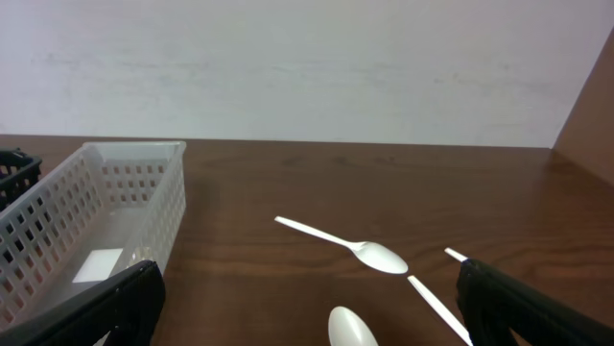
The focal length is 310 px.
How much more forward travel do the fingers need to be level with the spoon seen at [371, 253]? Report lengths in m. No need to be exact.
0.21 m.
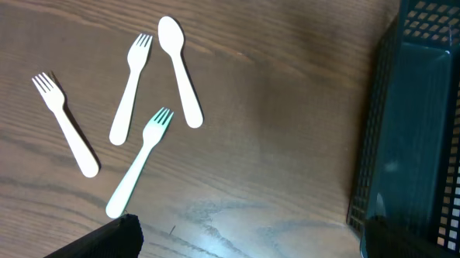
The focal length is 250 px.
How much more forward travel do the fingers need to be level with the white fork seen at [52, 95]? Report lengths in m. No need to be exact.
0.27 m.
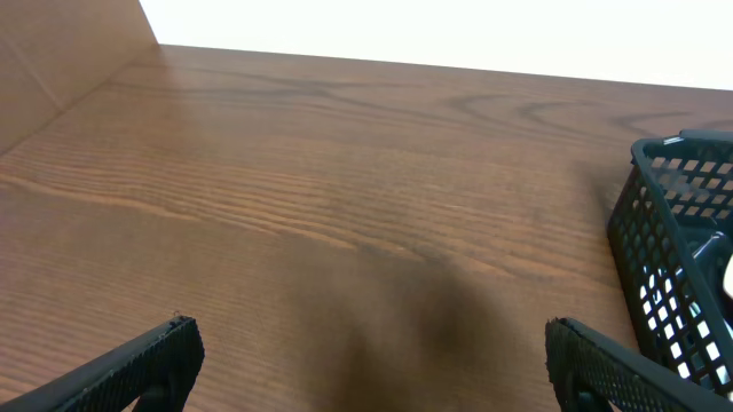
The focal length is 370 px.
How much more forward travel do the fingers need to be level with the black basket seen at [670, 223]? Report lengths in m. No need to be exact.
0.14 m.
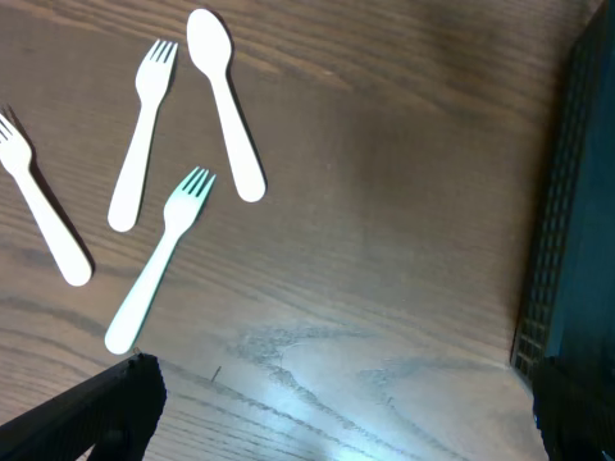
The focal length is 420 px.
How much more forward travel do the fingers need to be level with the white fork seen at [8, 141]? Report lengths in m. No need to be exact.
0.27 m.
